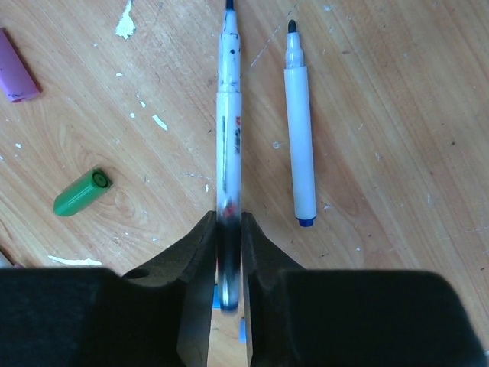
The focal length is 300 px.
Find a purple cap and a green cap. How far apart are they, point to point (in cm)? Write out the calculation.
Purple cap: pixel (15, 76), depth ≈ 12.9 cm
Green cap: pixel (81, 193), depth ≈ 14.5 cm
Offset across the image ≈ 5.5 cm
Depth offset = 14.5 − 12.9 = 1.6 cm
Total distance = √(offset across the image² + depth offset²) = √(5.5² + 1.6²) = 5.7 cm
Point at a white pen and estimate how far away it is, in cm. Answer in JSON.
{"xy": [229, 115], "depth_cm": 12.1}
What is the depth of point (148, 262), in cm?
8.6
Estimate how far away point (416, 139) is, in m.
0.126
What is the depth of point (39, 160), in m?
0.153
